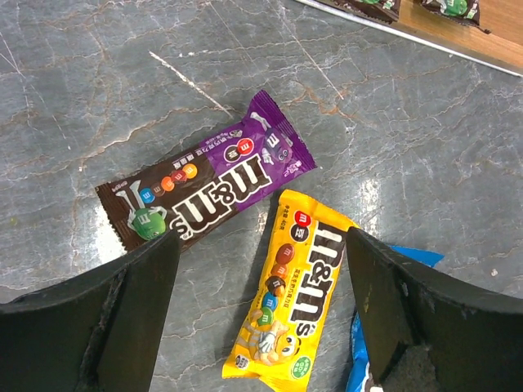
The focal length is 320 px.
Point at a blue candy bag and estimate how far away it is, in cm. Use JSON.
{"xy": [360, 380], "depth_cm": 23.4}
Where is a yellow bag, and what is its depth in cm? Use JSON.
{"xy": [274, 349], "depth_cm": 20.7}
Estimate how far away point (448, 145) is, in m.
0.277
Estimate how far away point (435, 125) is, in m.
0.273
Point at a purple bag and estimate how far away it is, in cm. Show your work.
Location: (193, 191)
Edges: (117, 232), (293, 129)
Apparent size = √((293 − 117)² + (232 − 129)²) = 204 px
Real size ≈ 12.7 cm
Distance = focal length × real size ÷ apparent size = 320 × 12.7 ÷ 204 = 19.9 cm
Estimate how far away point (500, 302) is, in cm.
6.2
